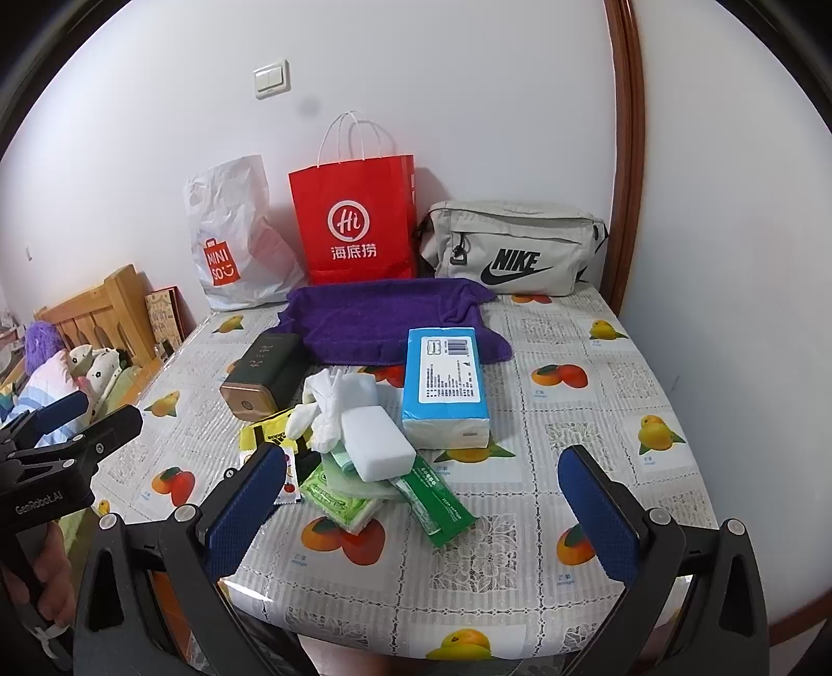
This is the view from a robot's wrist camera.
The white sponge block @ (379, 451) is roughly 5.5 centimeters across.
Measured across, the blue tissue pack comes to 8.7 centimeters.
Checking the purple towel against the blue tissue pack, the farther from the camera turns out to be the purple towel.
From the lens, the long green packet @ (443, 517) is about 26.4 centimeters away.
